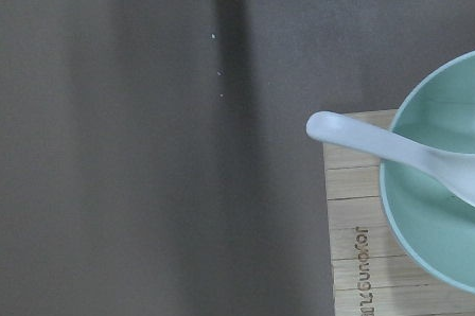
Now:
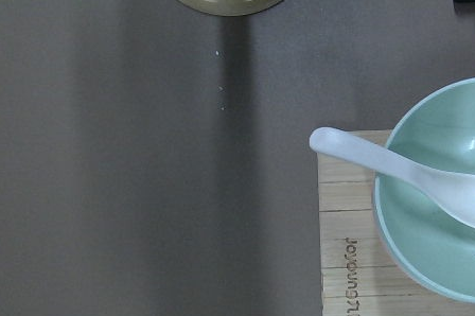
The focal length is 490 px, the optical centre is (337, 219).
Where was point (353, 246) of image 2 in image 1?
[364, 235]
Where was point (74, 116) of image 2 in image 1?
[71, 111]
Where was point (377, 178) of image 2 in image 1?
[382, 164]
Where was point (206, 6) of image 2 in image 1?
out of view
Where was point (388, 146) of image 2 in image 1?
[393, 129]
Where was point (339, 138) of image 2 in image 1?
[338, 122]
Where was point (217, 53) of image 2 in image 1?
[213, 36]
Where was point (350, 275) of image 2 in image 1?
[362, 266]
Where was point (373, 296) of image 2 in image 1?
[387, 287]
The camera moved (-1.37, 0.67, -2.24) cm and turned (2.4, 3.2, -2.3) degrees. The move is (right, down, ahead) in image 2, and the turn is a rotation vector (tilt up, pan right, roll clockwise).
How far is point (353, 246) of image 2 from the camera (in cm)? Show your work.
In image 1: (364, 235)
Lens distortion: small
With the camera's turn undone = (364, 235) rotated by (-2.4, -3.2, 2.3) degrees = (336, 256)
Parallax in x = 336 - 353 = -17 px
Pixels from centre = 336 - 337 = -1 px
Depth = (focal length * move right - pixels from centre * move ahead) / parallax = (490 * (-1.37) - (-1) * (-2.24)) / (-17) = (-671.3 - 2.24) / (-17) = -673.54 / (-17) = 39.6 cm
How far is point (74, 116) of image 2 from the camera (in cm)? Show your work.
In image 1: (71, 111)
Lens distortion: small
With the camera's turn undone = (71, 111) rotated by (-2.4, -3.2, 2.3) degrees = (41, 118)
Parallax in x = 41 - 74 = -33 px
Pixels from centre = 41 - 337 = -296 px
Depth = (focal length * move right - pixels from centre * move ahead) / parallax = (490 * (-1.37) - (-296) * (-2.24)) / (-33) = (-671.3 - 663.04) / (-33) = -1334.34 / (-33) = 40.4 cm
